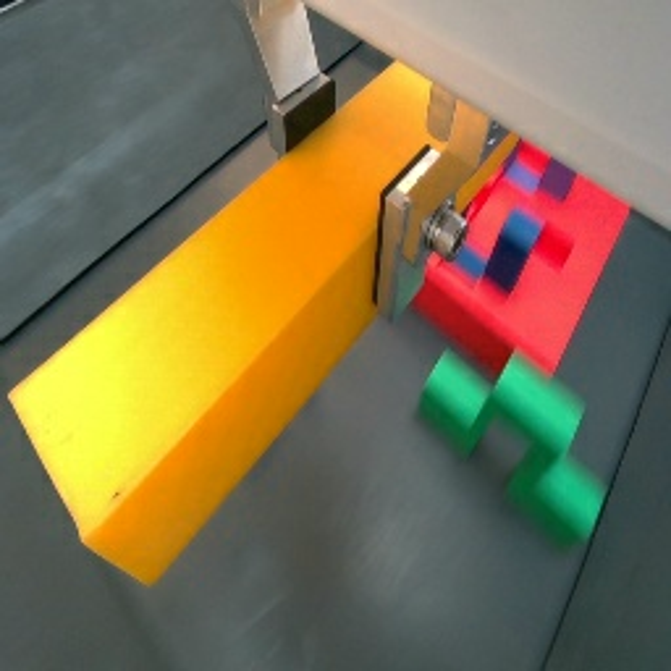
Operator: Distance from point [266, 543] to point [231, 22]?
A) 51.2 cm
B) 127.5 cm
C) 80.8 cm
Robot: A)
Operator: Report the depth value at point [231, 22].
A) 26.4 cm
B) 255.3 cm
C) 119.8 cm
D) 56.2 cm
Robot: D)
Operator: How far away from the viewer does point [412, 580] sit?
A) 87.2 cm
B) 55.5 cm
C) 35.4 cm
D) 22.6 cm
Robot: C)
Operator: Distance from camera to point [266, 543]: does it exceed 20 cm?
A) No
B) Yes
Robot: B)
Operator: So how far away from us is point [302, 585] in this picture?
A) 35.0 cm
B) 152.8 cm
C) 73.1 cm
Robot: A)
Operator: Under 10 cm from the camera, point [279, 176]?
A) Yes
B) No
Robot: B)
